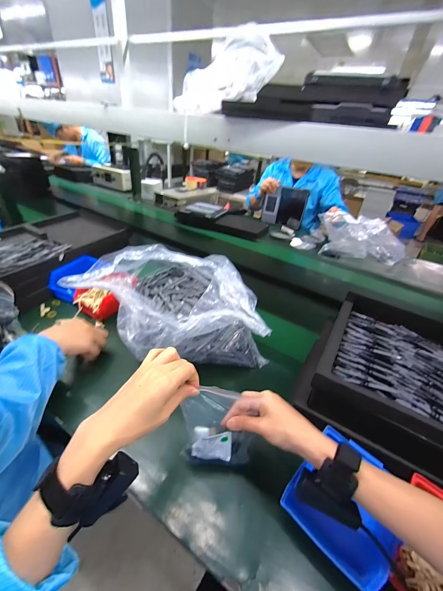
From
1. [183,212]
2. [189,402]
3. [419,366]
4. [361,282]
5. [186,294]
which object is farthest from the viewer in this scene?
[183,212]

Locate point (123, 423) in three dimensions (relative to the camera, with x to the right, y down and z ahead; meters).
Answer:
(-0.102, 0.133, 0.253)

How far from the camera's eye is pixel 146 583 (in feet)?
2.492

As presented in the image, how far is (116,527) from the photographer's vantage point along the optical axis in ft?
2.782

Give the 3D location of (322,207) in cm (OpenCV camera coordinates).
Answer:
(59.4, -51.4, 142.8)

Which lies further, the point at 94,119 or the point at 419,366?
the point at 94,119

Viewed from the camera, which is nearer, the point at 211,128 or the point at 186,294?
the point at 211,128

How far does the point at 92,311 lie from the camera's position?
0.632 m

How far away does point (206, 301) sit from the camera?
459 mm

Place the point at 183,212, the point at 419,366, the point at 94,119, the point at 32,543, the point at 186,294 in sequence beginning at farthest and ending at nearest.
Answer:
1. the point at 94,119
2. the point at 183,212
3. the point at 186,294
4. the point at 419,366
5. the point at 32,543

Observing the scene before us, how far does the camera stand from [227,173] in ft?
8.100

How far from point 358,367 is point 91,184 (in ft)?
6.854

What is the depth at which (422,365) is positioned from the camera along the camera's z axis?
418 millimetres

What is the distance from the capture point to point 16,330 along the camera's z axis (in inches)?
21.62

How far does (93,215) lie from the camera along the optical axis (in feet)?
3.263

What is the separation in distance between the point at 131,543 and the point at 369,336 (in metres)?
1.025

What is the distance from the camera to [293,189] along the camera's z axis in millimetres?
1338

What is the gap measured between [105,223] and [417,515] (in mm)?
1065

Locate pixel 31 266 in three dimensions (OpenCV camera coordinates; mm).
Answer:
(-502, -77, 643)

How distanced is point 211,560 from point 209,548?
0.012 m

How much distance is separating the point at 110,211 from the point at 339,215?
1.755 m

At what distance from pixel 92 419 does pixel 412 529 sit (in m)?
0.328

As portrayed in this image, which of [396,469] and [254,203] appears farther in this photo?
[254,203]
